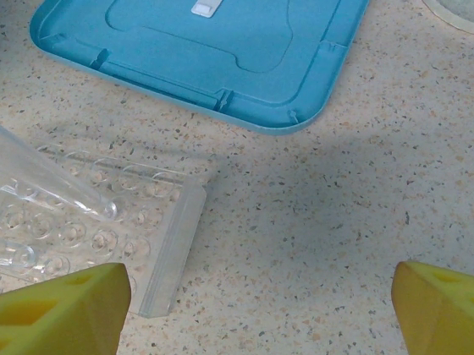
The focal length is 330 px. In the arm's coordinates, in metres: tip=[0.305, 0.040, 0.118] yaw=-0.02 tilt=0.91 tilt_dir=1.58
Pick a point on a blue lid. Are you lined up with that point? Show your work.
Blue lid: pixel (238, 35)
Going straight down, the gripper lands at: (266, 298)
Error right in the picture: about -0.019 m
Error up in the picture: about 0.190 m
Picture right, in the arm's axes = (cos(yaw), sin(yaw)) = (cos(-0.02), sin(-0.02)) = (1.000, -0.020)
Picture up, in the arm's axes = (-sin(yaw), cos(yaw)) = (0.020, 1.000)
Move = error right * picture right + error up * picture up = -0.019 * (1.000, -0.020) + 0.190 * (0.020, 1.000) = (-0.015, 0.190) m
New position = tip + move = (0.305, 0.040) + (-0.015, 0.190) = (0.290, 0.230) m
Distance to move = sqrt((-0.015)^2 + 0.190^2) = 0.191 m
Lined up (within 0.02 m)? 0.191 >= 0.02, so no
